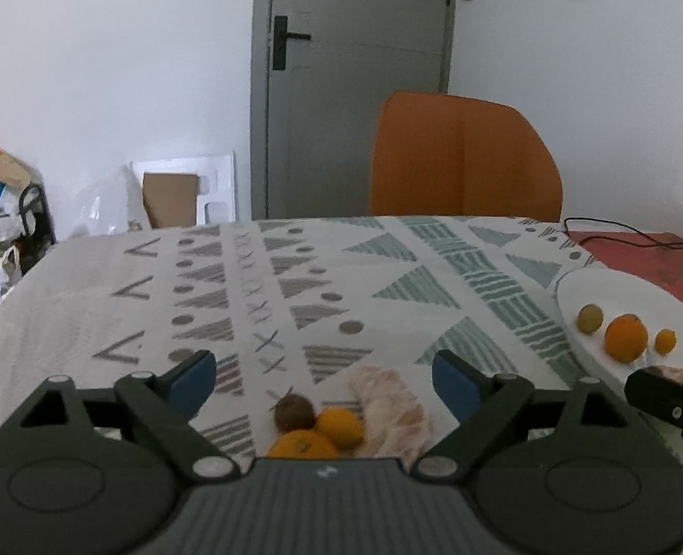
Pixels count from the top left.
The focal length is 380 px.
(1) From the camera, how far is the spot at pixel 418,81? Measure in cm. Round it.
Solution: Somewhere near 155 centimetres.
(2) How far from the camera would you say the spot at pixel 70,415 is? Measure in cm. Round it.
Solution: 6 centimetres or so.
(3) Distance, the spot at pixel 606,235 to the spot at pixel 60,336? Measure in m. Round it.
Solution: It's about 0.77 metres.
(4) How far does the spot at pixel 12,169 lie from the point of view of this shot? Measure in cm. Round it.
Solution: About 114 centimetres.
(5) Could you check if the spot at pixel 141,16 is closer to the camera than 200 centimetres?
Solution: yes
